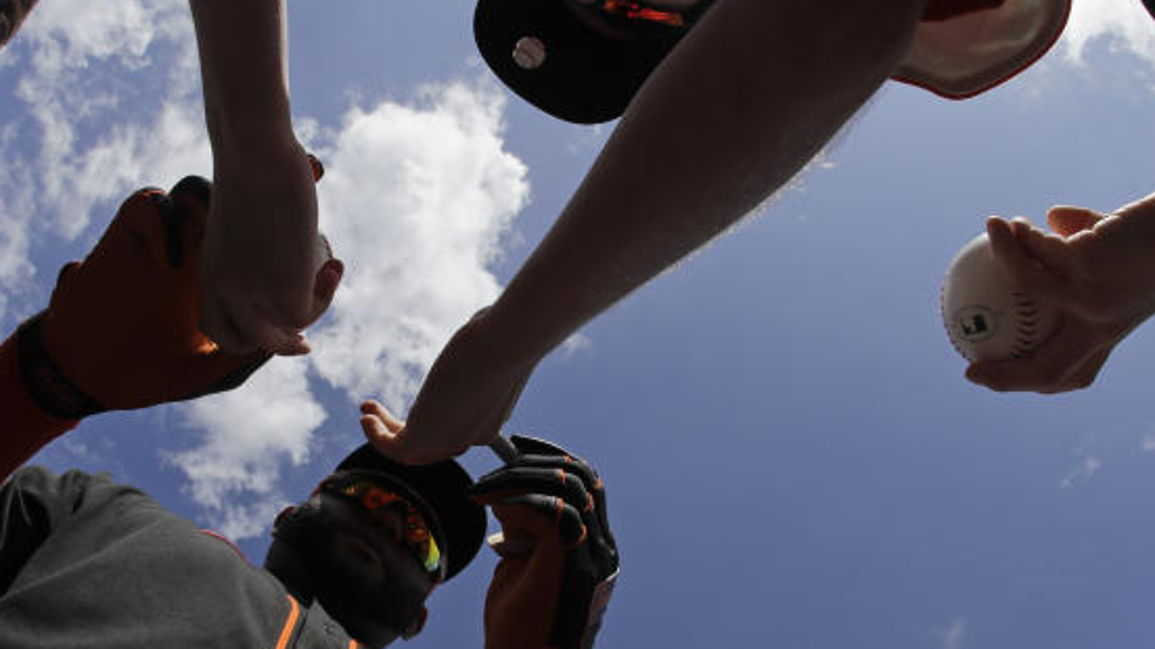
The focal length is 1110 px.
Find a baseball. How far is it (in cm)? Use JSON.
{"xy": [990, 308], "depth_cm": 58.1}
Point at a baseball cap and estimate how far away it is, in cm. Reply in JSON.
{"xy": [568, 34], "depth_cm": 98.7}
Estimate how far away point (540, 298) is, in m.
0.421
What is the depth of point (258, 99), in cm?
46.6
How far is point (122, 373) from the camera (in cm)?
64.3
